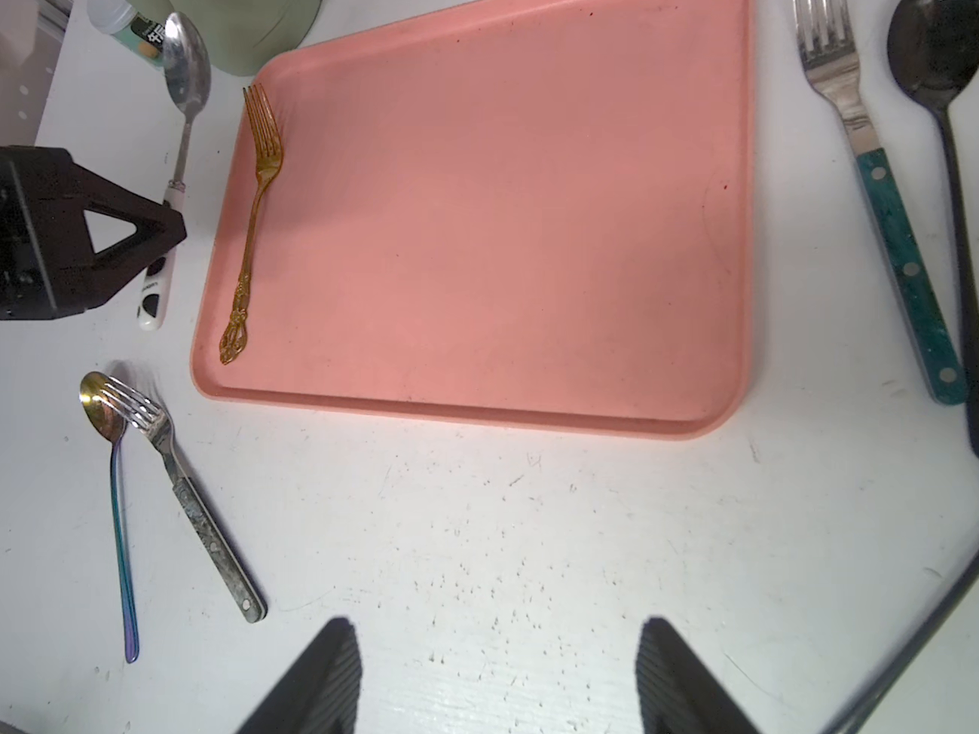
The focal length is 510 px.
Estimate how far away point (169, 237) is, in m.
0.278
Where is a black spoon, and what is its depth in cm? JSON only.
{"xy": [938, 35], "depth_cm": 23.7}
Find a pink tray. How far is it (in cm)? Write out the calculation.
Position in the image: (501, 261)
Edge pixels: (470, 420), (474, 2)
Size in the image = sqrt((474 - 470)**2 + (420 - 2)**2) = 418 px
True size ~ 27.3 cm
Distance = focal length * true size / size in the image = 510 * 27.3 / 418 = 33.3 cm
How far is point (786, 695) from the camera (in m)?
0.221
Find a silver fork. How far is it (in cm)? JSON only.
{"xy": [124, 400], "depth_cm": 40.0}
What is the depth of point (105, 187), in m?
0.232
